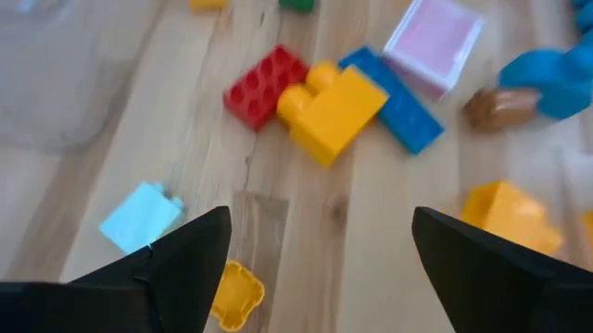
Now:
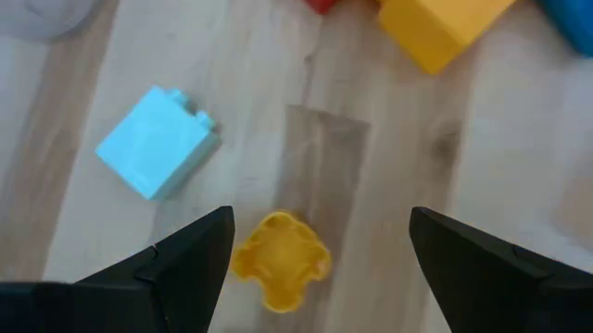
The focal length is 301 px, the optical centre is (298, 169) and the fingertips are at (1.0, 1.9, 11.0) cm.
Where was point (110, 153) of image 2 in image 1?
[111, 228]
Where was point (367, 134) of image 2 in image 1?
[287, 207]
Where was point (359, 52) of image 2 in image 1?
[280, 154]
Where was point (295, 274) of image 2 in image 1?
[241, 306]
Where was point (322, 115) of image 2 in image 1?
[257, 196]
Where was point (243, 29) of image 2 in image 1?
[203, 142]
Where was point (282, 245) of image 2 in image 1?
[233, 285]
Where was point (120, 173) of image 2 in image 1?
[116, 242]
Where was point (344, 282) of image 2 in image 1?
[278, 313]
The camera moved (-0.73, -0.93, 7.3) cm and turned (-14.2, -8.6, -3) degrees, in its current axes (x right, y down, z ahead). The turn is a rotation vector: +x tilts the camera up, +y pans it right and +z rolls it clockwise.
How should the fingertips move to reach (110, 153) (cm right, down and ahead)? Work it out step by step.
Match in image 1: (111, 228)
Lens distortion: small
Corrected for the turn = (111, 228) rotated by (14.2, 8.6, 3) degrees = (170, 143)
Parallax in x = 170 - 110 = 60 px
Pixels from centre = 170 - 298 = -128 px
Depth = (focal length * move right - pixels from centre * move ahead) / parallax = (301 * (-0.73) - (-128) * 7.3) / 60 = (-219.73 - (-934.4)) / 60 = 714.67 / 60 = 11.9 cm
Right of the camera = (x - centre x) * depth / focal length = (110 - 298) * 11.9 / 301 = -7.4 cm
Down from the camera = (y - centre y) * depth / focal length = (153 - 169) * 11.9 / 301 = -0.6 cm
Offset = (right, down, depth) - fingertips = (-7.4, -0.6, 11.9) - (1.0, 1.9, 11.0) = (-8.4, -2.5, 0.9) cm
Between the fingers? no
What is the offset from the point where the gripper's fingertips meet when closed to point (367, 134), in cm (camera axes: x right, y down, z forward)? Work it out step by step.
Match in image 1: (287, 207)
Lens distortion: small
Corrected for the turn = (287, 207) rotated by (14.2, 8.6, 3) degrees = (333, 132)
Parallax in x = 333 - 367 = -34 px
Pixels from centre = 333 - 298 = 35 px
Depth = (focal length * move right - pixels from centre * move ahead) / parallax = (301 * (-0.73) - 35 * 7.3) / (-34) = (-219.73 - 255.5) / (-34) = -475.23 / (-34) = 14.0 cm
Right of the camera = (x - centre x) * depth / focal length = (367 - 298) * 14.0 / 301 = 3.2 cm
Down from the camera = (y - centre y) * depth / focal length = (134 - 169) * 14.0 / 301 = -1.6 cm
Offset = (right, down, depth) - fingertips = (3.2, -1.6, 14.0) - (1.0, 1.9, 11.0) = (2.2, -3.5, 3.0) cm
Between the fingers? no
